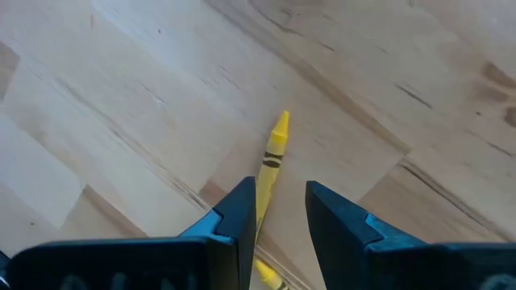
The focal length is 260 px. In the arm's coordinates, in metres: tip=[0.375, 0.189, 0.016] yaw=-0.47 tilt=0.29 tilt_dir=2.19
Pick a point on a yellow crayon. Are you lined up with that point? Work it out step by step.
Yellow crayon: pixel (276, 149)
Spot straight below the gripper: (294, 172)
Gap right in the picture ≈ -0.009 m
Gap up in the picture ≈ 0.012 m
Picture right, in the arm's axes = (cos(yaw), sin(yaw)) = (cos(-0.47), sin(-0.47)) = (0.892, -0.453)
Picture up, in the arm's axes = (-sin(yaw), cos(yaw)) = (0.453, 0.892)
Move = gap right × picture right + gap up × picture up = -0.009 × (0.892, -0.453) + 0.012 × (0.453, 0.892) = (-0.003, 0.015) m
New position = tip + move = (0.375, 0.189) + (-0.003, 0.015) = (0.372, 0.204) m
Length of the move = √((-0.003)² + 0.015²) = 0.015 m
Lined up (within 0.02 m)? 0.015 < 0.02, so yes
